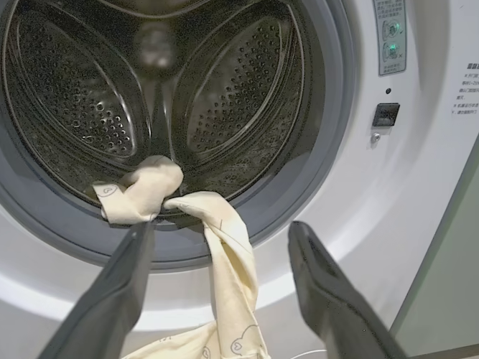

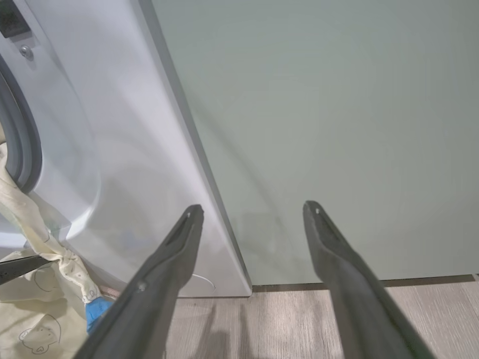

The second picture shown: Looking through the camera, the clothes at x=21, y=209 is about 29cm away.
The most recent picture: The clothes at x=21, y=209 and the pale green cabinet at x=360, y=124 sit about 37cm from each other.
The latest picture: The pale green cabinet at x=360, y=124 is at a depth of 19cm.
